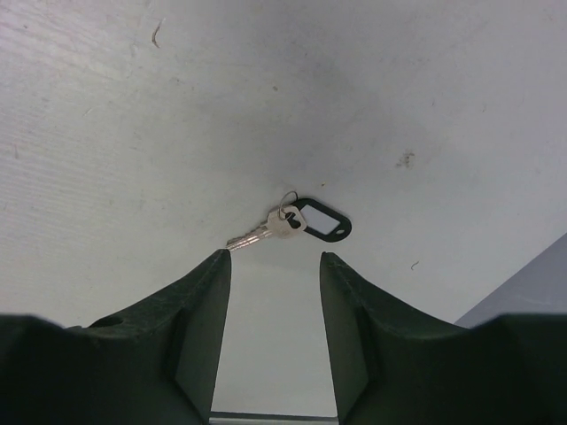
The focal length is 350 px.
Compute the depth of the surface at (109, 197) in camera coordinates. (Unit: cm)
Roughly 18.2 centimetres.
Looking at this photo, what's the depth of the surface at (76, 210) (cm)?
Close to 18.3 centimetres.
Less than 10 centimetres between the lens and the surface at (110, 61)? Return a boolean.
False
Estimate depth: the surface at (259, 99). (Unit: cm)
It's about 16.5 centimetres away.
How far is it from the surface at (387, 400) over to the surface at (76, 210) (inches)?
Estimated: 7.0 inches.
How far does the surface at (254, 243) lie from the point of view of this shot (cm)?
Somewhere near 22.3 centimetres.
